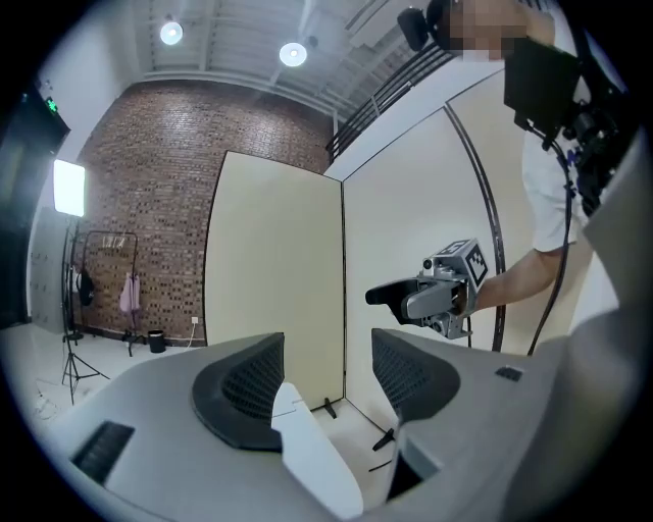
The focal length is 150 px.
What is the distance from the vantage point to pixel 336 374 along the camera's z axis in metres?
0.964

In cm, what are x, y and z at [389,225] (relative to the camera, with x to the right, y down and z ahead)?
(32.0, -16.9, 77.2)

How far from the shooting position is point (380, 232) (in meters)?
0.827

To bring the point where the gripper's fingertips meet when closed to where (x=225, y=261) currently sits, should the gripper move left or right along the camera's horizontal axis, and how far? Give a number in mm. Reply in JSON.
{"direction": "left", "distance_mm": 538}

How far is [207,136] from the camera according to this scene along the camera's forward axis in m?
1.784

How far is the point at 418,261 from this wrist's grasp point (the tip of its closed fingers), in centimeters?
64.8

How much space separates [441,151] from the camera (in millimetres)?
498

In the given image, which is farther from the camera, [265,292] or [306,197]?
[306,197]

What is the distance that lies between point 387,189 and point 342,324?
36.55 inches

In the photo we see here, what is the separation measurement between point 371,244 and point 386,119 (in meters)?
1.761

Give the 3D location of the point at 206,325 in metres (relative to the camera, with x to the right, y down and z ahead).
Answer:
(-0.616, 0.345, 0.614)

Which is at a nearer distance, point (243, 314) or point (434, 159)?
point (434, 159)

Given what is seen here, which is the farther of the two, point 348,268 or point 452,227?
point 348,268

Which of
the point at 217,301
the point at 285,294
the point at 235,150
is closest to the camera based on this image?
the point at 217,301

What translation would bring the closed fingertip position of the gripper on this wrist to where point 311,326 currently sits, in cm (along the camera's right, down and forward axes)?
(-11.6, 38.4, 80.4)

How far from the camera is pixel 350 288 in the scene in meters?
1.029

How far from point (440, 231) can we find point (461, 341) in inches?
17.35

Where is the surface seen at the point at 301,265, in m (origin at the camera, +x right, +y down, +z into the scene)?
(-0.166, 0.048, 0.922)

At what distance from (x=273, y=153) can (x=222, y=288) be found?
2723 millimetres

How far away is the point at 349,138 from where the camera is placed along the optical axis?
7.897ft

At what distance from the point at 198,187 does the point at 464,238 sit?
9.570 ft

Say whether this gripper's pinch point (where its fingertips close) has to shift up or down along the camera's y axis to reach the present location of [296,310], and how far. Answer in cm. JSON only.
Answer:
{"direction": "down", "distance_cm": 26.3}

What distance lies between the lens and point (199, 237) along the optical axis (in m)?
1.729

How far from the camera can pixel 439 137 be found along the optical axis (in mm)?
490

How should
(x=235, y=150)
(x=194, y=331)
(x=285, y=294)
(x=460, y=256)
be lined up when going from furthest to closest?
(x=235, y=150) > (x=194, y=331) > (x=285, y=294) > (x=460, y=256)

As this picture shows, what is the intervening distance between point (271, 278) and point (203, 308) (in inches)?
15.51

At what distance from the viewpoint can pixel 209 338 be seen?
610 millimetres
